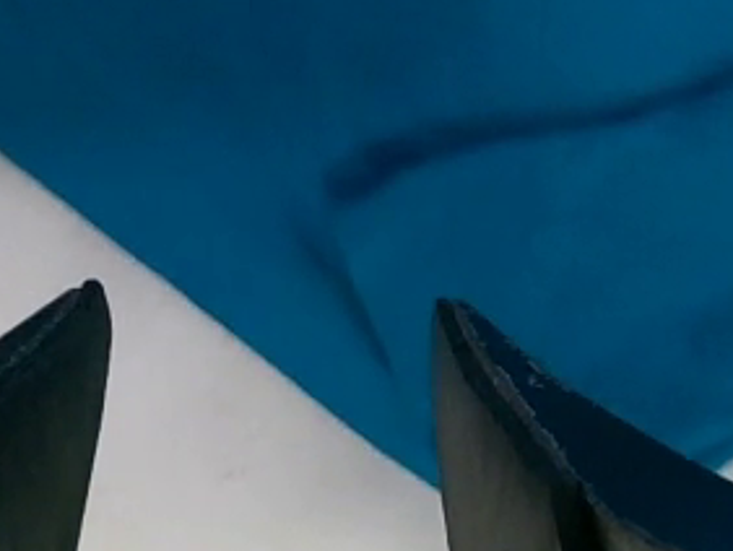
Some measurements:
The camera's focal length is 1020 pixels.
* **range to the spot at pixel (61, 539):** 12 centimetres.
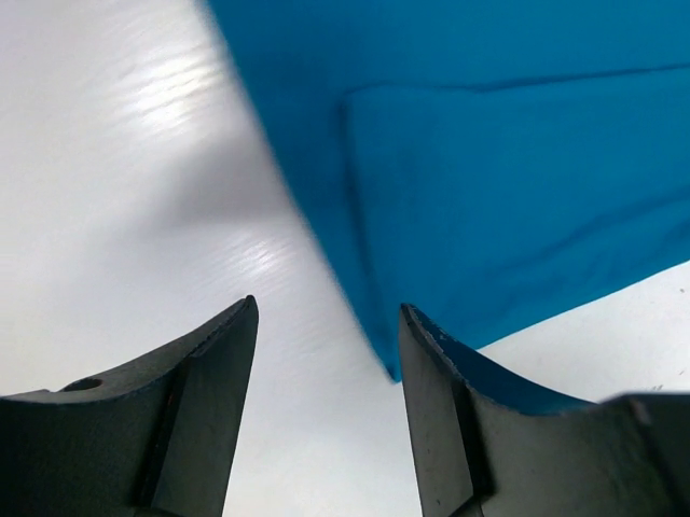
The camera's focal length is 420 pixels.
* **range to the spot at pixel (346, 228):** 22 centimetres.
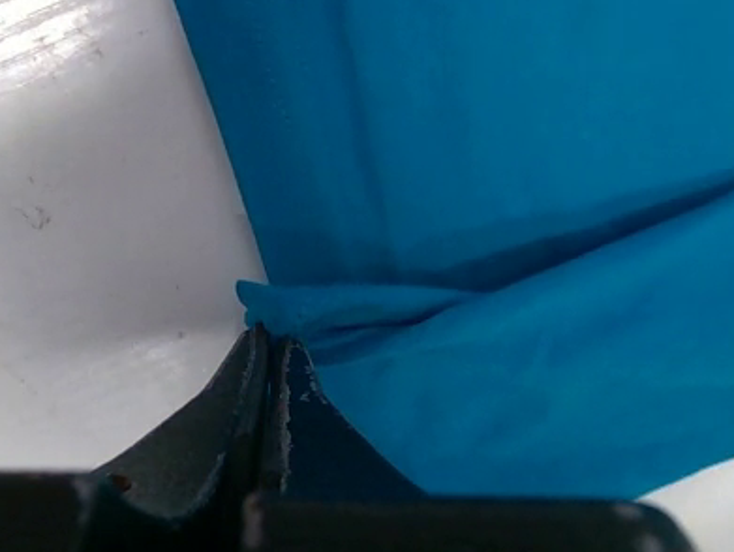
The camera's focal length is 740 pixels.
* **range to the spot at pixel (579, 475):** 22 centimetres.
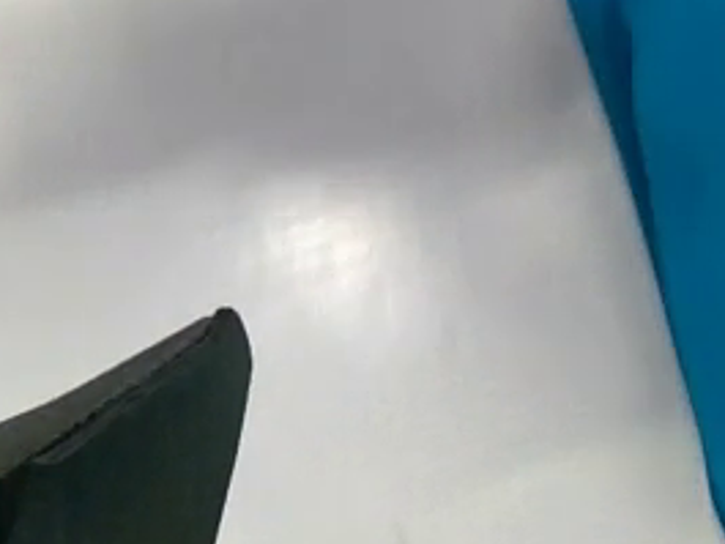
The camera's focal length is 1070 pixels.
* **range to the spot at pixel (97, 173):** 21 centimetres.
